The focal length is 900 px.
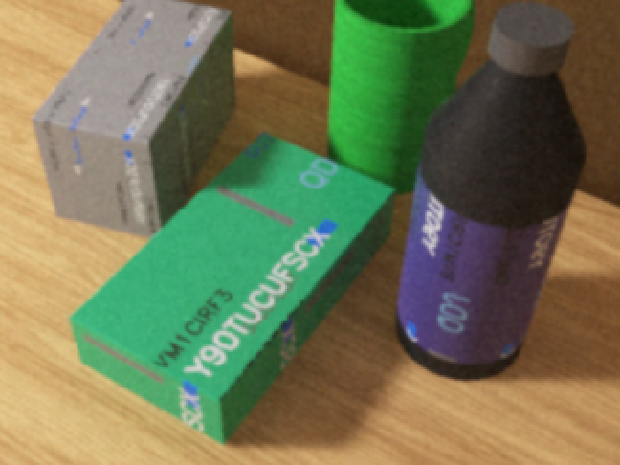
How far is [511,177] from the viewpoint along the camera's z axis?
357 mm

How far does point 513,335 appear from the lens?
0.43 m

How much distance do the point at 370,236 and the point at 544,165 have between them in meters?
0.15

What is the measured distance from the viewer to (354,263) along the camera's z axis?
0.48 metres

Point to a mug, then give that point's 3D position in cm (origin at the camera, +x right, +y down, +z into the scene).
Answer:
(393, 64), at (4.4, -8.8, 47.8)

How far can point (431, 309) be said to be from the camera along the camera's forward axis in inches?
16.72

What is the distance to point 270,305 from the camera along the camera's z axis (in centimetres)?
43.5

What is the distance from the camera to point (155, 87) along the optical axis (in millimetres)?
493

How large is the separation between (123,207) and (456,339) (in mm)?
199

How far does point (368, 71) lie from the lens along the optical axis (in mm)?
487

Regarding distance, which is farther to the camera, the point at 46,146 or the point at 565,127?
the point at 46,146

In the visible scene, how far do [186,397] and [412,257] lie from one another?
12.3 centimetres

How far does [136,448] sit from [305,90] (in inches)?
11.31

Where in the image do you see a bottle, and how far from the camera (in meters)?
(490, 201), 0.364 meters

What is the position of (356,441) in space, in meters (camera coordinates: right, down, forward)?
(0.022, 0.100, 0.427)

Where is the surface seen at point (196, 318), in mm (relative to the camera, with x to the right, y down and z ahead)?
(-54, 41, 428)

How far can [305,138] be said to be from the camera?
580 mm

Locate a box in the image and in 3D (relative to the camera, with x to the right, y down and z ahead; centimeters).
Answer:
(234, 284), at (-3.7, 2.6, 44.3)
